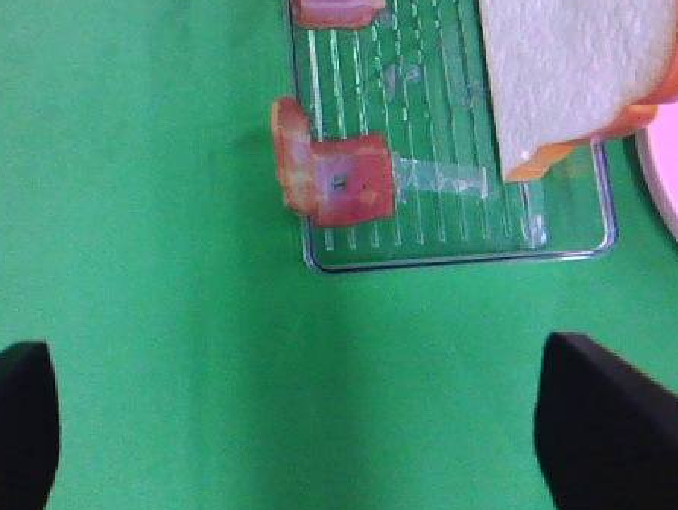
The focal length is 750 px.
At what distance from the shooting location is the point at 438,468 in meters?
0.35

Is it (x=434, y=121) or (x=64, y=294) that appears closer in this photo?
(x=64, y=294)

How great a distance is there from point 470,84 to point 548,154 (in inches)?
2.42

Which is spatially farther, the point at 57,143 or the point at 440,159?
the point at 440,159

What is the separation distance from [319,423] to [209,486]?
0.182 feet

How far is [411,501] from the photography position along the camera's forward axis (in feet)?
1.15

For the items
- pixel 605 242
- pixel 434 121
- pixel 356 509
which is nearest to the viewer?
pixel 605 242

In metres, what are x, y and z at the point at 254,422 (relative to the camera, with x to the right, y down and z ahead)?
(-0.038, 0.075, 0.342)

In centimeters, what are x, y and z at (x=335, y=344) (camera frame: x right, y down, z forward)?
(-0.2, 4.1, 35.2)

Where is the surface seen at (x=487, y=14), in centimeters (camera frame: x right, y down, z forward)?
(7.3, -11.9, 36.9)

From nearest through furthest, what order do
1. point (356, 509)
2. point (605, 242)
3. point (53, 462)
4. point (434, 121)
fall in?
1. point (53, 462)
2. point (605, 242)
3. point (356, 509)
4. point (434, 121)

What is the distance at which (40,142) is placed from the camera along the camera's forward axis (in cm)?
34.0

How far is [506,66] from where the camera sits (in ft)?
1.16

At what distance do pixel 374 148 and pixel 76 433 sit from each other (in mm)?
187

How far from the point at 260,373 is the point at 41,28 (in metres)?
0.19

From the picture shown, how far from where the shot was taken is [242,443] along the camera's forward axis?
13.42 inches

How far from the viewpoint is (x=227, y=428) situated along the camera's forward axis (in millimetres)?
340

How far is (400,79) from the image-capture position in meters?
0.37

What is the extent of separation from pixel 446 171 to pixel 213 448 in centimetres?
16.8

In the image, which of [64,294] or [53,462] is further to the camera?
[64,294]

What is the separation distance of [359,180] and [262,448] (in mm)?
130

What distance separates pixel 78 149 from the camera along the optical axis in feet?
1.12

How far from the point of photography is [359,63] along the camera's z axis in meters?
0.37
